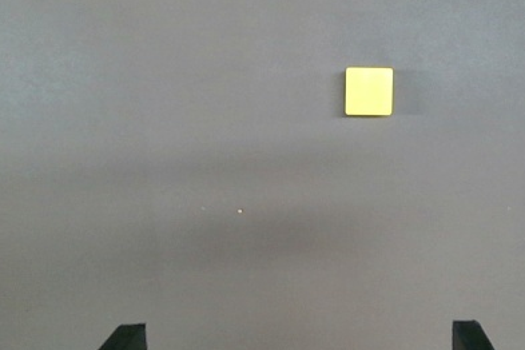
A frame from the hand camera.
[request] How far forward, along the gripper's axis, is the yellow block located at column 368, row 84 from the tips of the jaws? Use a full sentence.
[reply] Along the tool axis, the yellow block located at column 368, row 84 sits beyond the tool tip by 0.39 meters.
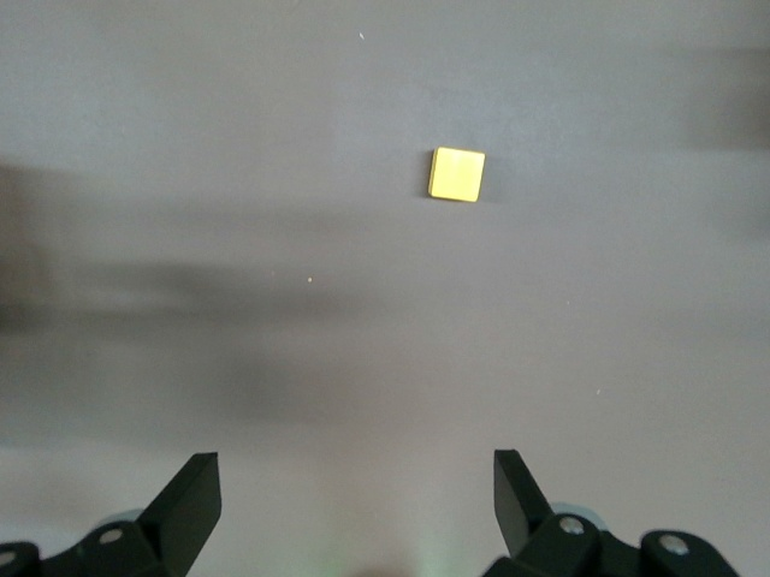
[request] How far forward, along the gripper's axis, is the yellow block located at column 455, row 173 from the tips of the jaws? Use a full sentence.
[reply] Along the tool axis, the yellow block located at column 455, row 173 sits beyond the tool tip by 0.33 meters.
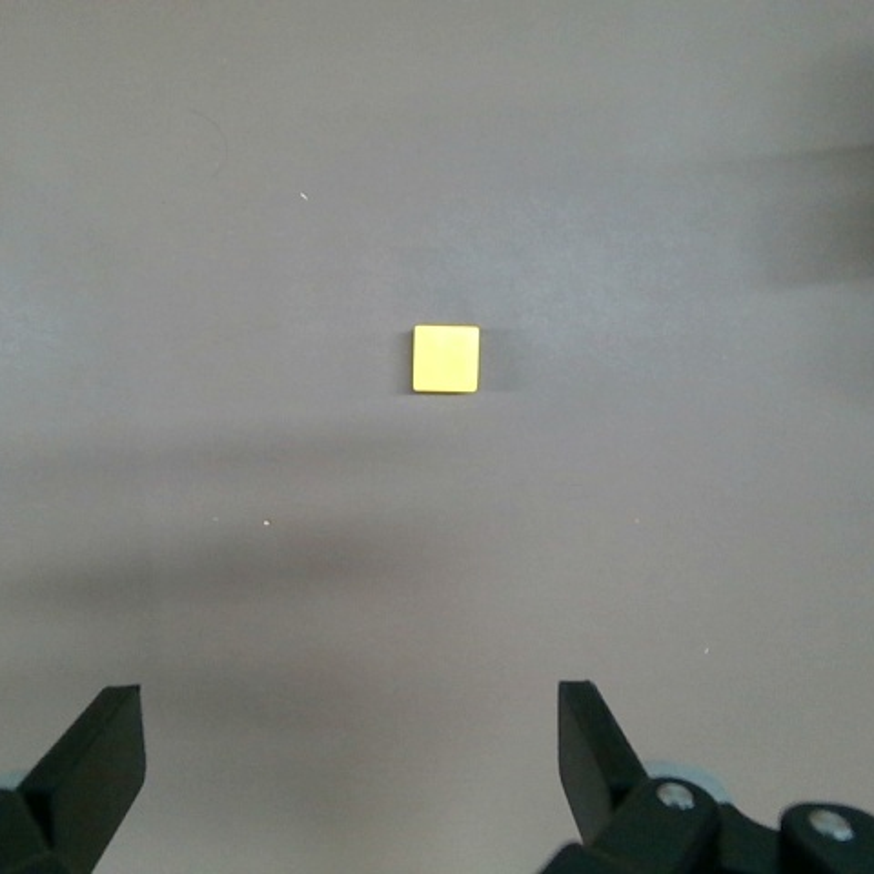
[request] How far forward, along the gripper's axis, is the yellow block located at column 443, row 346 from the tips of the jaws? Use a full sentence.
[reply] Along the tool axis, the yellow block located at column 443, row 346 sits beyond the tool tip by 0.38 meters.
